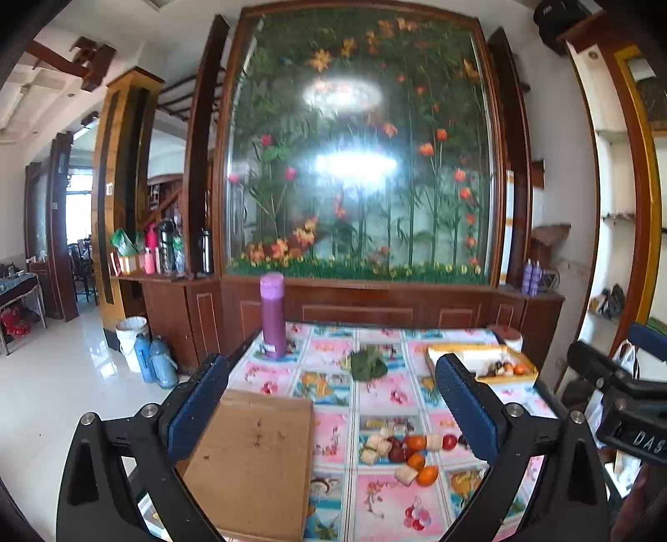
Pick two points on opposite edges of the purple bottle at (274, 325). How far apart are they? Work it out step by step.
Actual span ~ 23.0 cm
Edge pixels: (271, 272), (276, 358)
Span in pixels = sqrt((276 - 271)**2 + (358 - 272)**2) = 86 px
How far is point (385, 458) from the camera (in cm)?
34.9
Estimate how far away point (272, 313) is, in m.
0.633
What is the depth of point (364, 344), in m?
0.735
